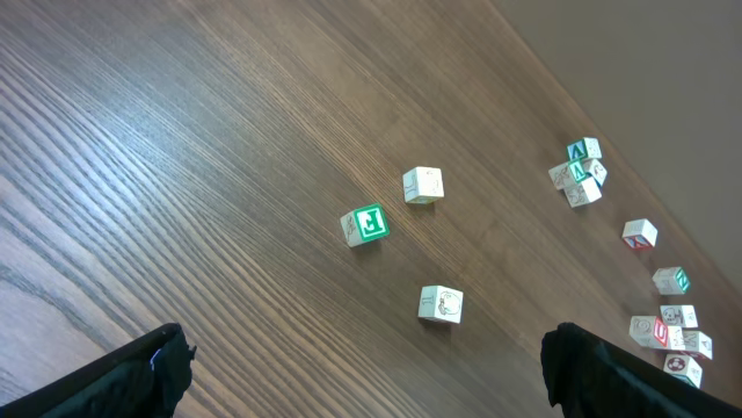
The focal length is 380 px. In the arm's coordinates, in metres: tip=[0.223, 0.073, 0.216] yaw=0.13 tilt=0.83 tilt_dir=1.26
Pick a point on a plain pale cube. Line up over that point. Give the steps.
Plain pale cube: at (442, 300)
Where the gripper would land: (243, 324)
Error right in the picture ≈ 0.169 m
Error up in the picture ≈ 0.022 m
Picture right, in the arm's axes = (cos(yaw), sin(yaw)) = (cos(0.13), sin(0.13)) = (0.992, 0.130)
Picture up, in the arm's axes = (-sin(yaw), cos(yaw)) = (-0.130, 0.992)
Move = error right * picture right + error up * picture up = 0.169 * (0.992, 0.130) + 0.022 * (-0.130, 0.992) = (0.165, 0.044) m
Goal = tip + move = (0.223, 0.073) + (0.165, 0.044) = (0.388, 0.117) m
Length of the move = sqrt(0.165^2 + 0.044^2) = 0.171 m
Lined up before moving (within 0.02 m)? 0.171 >= 0.02, so no
